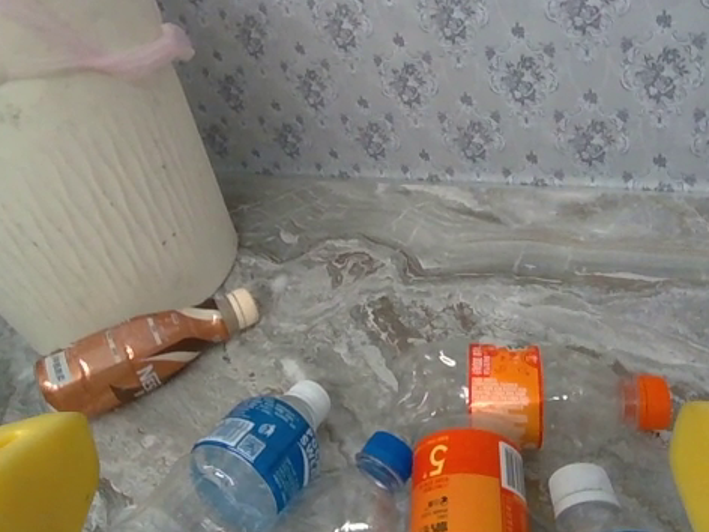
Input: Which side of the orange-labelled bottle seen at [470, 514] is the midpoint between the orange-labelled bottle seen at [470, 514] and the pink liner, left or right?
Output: left
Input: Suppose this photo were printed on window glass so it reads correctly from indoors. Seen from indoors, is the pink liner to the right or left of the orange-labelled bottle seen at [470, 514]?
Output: left
